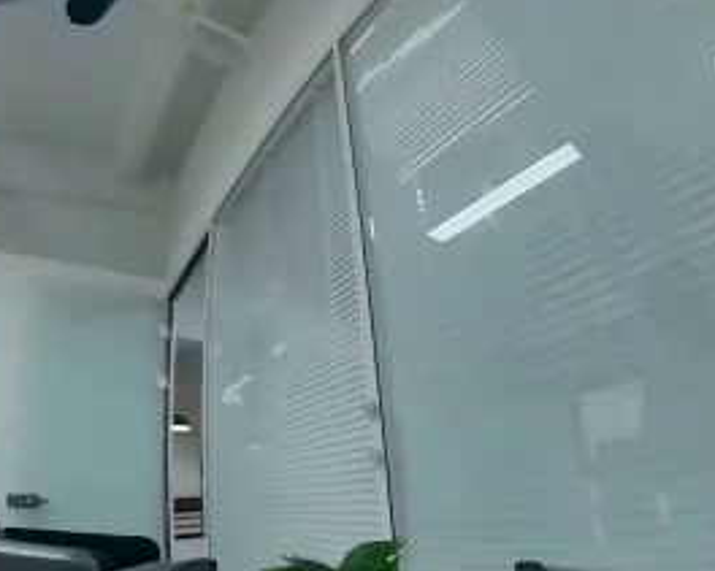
What depth does the camera see the spot at (x=293, y=328) at, in feet? Tell me briefly. -> Roughly 3.7 ft.
checking depth order, the spot at (x=245, y=41) or the spot at (x=299, y=282) nearer the camera? Tell me briefly. -> Looks like the spot at (x=299, y=282).
At what distance from the camera does the spot at (x=207, y=363) appear, in feet? Tell me briefly. -> 5.4 ft or so.
